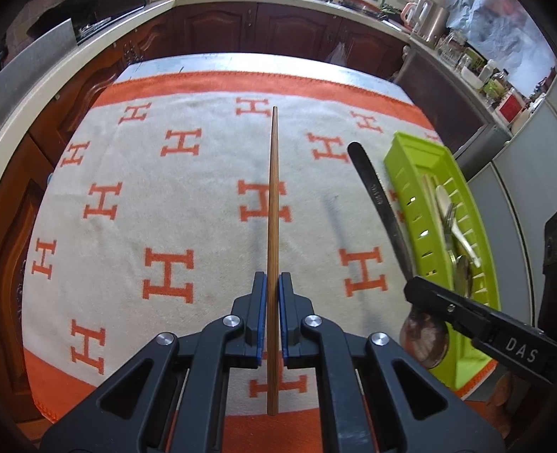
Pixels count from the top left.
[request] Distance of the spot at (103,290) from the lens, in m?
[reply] ~0.141 metres.
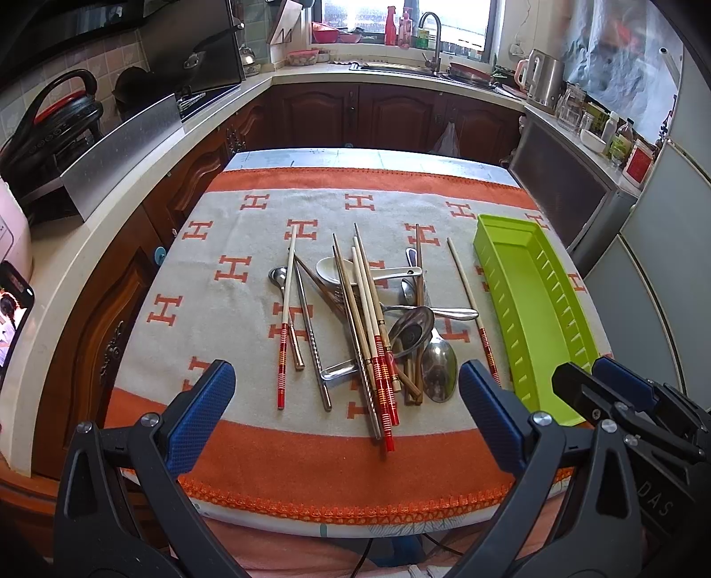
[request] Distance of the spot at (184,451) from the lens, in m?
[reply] ~0.063 metres.
